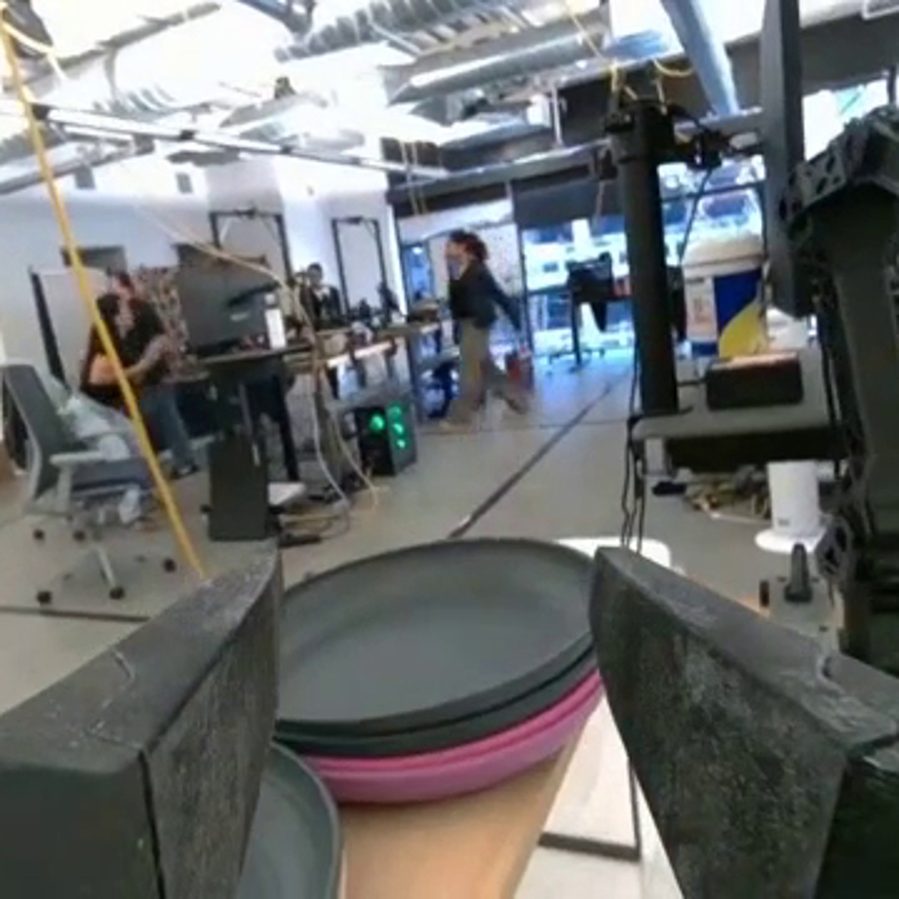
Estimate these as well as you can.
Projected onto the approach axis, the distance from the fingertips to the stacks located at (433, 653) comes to 24 centimetres.
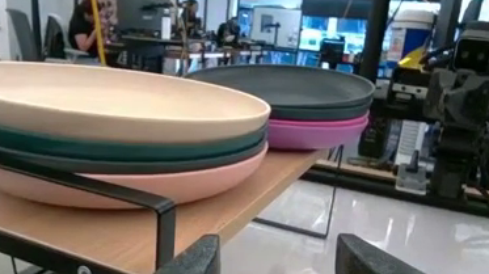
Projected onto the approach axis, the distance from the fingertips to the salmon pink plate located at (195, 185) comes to 11 centimetres.
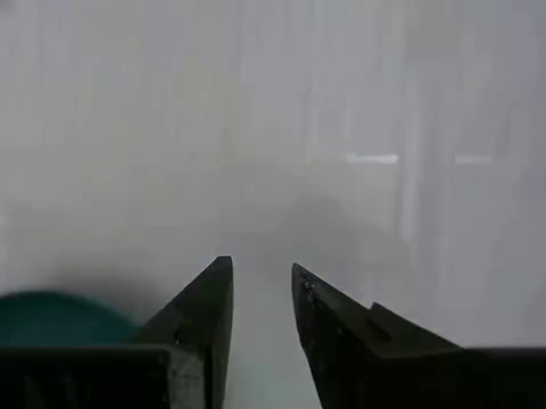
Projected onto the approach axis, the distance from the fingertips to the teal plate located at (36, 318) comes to 10 centimetres.
